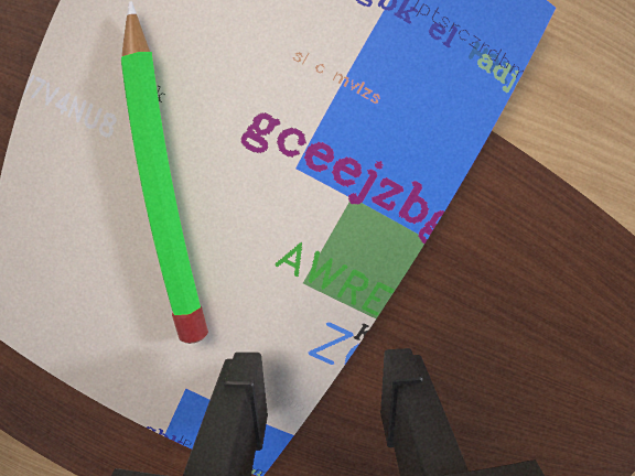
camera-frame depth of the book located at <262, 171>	4.7 inches
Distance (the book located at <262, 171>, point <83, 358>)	4.1 inches
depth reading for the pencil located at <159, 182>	4.4 inches
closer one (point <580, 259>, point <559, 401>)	Point <580, 259>
